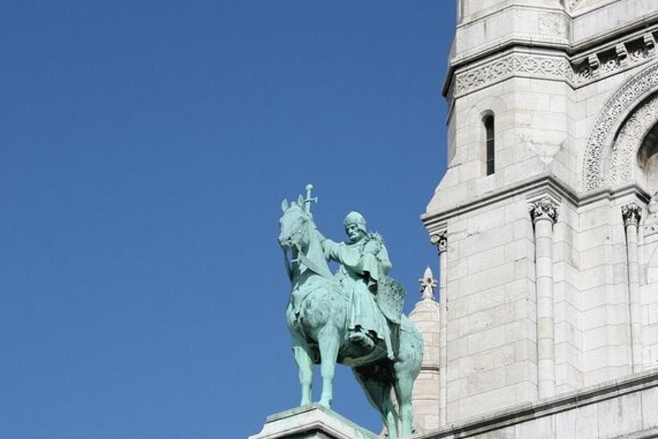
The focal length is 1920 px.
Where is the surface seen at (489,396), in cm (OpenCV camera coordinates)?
(282, 312, 3390)

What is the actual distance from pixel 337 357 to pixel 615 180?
28.1 feet

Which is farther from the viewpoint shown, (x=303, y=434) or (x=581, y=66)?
(x=581, y=66)

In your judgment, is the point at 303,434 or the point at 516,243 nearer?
the point at 303,434

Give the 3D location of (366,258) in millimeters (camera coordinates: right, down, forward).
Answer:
(596, 612, 30435)

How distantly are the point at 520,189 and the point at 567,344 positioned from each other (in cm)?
324

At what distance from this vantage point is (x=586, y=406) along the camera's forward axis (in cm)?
2524

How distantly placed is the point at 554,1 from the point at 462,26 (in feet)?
6.26

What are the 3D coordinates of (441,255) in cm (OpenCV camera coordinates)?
(214, 68, 3662)

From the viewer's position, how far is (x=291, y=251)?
98.1ft

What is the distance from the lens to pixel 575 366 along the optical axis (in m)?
34.1

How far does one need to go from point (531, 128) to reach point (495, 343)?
4.66 meters

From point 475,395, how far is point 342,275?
510 cm

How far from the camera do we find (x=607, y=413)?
82.0 ft

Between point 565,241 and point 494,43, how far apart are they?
4629 millimetres

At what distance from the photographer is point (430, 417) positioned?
167ft

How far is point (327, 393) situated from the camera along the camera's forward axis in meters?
29.1

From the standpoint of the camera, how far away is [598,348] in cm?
3426

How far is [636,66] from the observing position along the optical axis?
36.6m

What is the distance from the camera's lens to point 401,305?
30.7 metres

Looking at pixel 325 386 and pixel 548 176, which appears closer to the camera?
pixel 325 386
